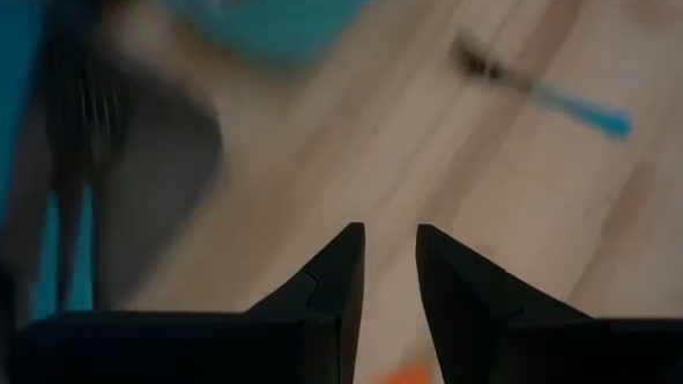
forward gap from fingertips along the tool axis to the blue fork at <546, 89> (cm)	21.0
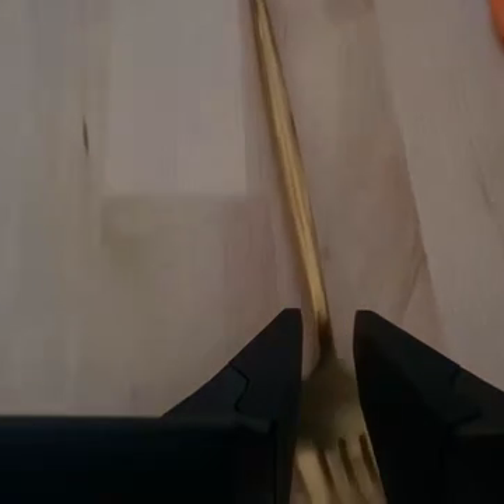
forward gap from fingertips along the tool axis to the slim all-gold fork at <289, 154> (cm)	4.5
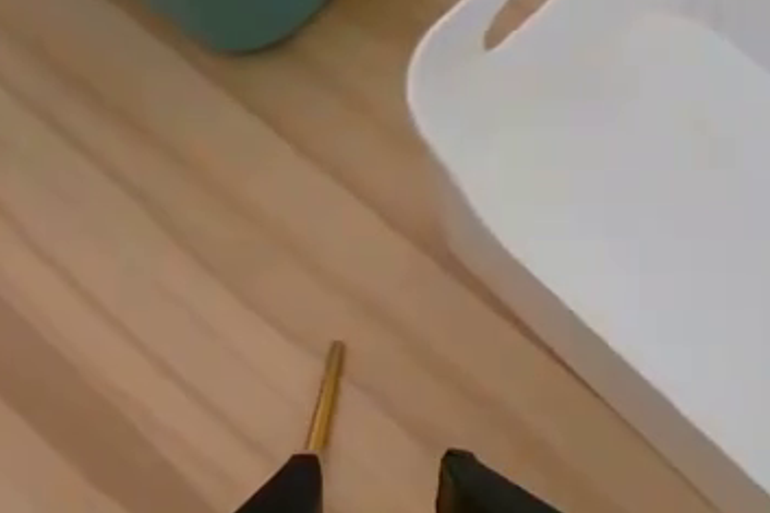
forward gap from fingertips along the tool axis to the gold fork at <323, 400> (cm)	12.7
